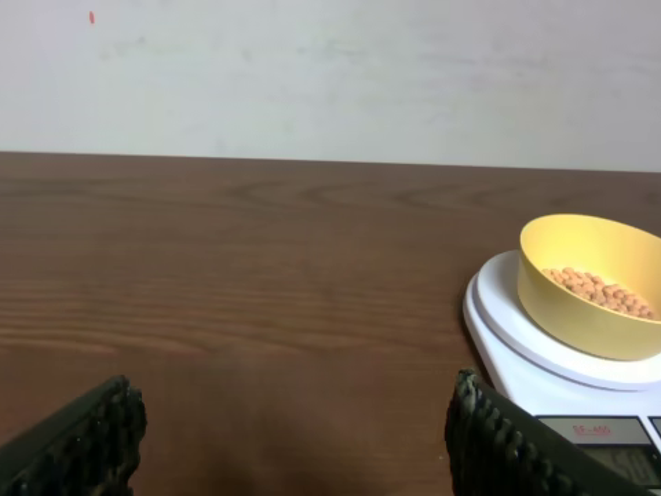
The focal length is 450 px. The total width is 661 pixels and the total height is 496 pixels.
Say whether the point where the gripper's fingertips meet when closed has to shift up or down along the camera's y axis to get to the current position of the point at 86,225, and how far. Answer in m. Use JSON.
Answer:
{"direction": "up", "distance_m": 0.057}

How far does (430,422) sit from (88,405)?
0.818 feet

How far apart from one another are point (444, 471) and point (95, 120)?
0.554m

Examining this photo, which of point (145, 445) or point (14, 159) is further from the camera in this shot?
point (14, 159)

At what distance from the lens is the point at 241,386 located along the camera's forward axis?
0.292 m

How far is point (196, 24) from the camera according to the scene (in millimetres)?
507

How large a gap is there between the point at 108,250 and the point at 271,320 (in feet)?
0.588

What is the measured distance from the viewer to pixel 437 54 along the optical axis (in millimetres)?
556

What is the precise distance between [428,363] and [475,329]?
4.2 centimetres

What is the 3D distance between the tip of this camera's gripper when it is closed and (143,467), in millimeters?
194

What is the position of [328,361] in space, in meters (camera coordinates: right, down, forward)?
(-0.002, 0.081, 0.320)

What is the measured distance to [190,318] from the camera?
13.39 inches

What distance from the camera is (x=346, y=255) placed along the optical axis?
433 millimetres

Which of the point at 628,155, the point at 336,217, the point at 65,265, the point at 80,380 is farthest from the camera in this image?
the point at 628,155

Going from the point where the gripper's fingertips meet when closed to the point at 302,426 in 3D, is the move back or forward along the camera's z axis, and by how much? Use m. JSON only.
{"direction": "forward", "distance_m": 0.178}

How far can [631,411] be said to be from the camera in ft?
0.930

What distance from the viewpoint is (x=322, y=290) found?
1.268 ft

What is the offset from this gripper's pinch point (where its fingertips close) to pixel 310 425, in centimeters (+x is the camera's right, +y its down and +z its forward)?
(-0.5, 7.5, 18.0)

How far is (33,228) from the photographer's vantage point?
42.2 cm

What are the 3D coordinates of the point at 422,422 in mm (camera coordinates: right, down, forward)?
(57, 110, 286)

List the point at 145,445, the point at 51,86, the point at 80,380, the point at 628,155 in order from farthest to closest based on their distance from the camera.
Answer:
the point at 628,155 > the point at 51,86 > the point at 80,380 > the point at 145,445

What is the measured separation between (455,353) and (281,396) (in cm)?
13.5

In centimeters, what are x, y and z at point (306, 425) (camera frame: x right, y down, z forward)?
(-1.5, 10.9, 27.5)

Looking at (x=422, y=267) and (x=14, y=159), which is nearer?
(x=422, y=267)

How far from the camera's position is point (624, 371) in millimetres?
290

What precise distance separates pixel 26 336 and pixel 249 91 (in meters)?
0.379

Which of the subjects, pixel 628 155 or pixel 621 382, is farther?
pixel 628 155
